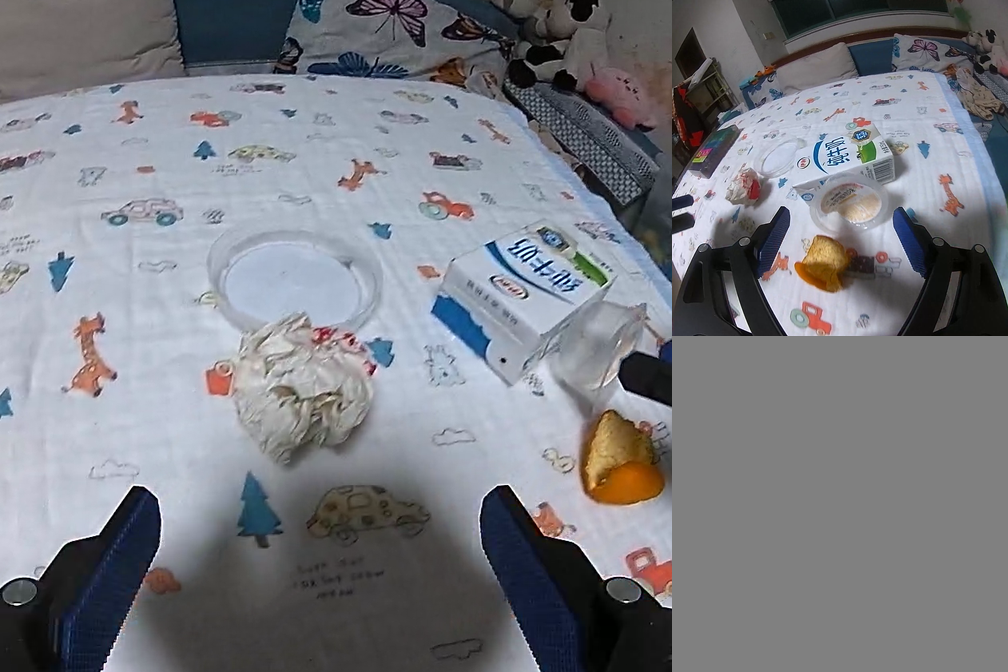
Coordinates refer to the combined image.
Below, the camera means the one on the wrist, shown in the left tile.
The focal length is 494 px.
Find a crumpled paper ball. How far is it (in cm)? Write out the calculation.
Pixel: (303, 384)
Endpoints: (237, 412), (368, 355)
Apparent span = sqrt((368 - 237)^2 + (412 - 355)^2) = 143 px
Actual span: about 5.6 cm
Depth = focal length * actual span / apparent span = 494 * 5.6 / 143 = 19.3 cm
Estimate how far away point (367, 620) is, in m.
0.173
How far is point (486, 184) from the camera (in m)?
0.388
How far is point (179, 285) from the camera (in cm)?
26.4
